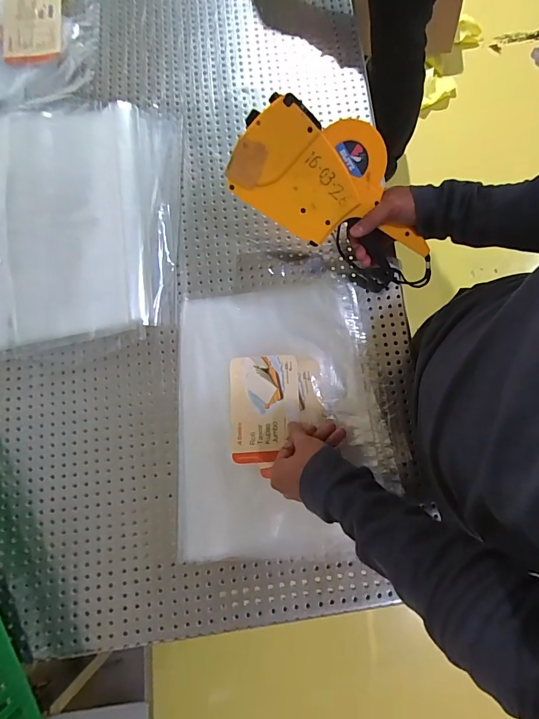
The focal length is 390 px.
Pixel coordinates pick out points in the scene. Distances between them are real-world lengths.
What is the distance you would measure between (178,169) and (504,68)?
1668mm

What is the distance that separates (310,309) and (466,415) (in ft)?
0.81

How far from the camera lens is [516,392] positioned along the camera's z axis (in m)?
0.25

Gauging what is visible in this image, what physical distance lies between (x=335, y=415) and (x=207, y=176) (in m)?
0.38

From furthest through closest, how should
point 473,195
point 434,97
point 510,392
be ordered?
point 434,97 > point 473,195 > point 510,392

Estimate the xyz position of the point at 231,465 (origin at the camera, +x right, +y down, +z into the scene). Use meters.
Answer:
(-0.039, 0.128, 0.488)

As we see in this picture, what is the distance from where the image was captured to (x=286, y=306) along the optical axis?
0.50 meters

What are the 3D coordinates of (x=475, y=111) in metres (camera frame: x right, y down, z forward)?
(0.849, -1.013, 1.411)

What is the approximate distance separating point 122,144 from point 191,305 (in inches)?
9.48

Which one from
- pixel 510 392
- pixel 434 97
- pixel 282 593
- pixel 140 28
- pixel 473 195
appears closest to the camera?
pixel 510 392

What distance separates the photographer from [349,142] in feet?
1.40

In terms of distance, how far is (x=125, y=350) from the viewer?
53.8cm

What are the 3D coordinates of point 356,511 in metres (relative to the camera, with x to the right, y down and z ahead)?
(0.083, 0.138, 0.349)

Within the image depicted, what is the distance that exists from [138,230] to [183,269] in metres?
0.07

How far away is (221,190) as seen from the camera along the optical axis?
0.55 m

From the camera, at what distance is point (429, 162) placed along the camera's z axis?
1504 millimetres

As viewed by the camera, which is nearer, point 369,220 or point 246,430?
point 369,220

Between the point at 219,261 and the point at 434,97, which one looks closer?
the point at 219,261

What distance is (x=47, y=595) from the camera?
1.671ft

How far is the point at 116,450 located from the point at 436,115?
161.2 centimetres

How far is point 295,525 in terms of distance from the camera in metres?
0.47

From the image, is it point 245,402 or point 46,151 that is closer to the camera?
point 245,402

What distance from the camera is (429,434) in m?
0.38
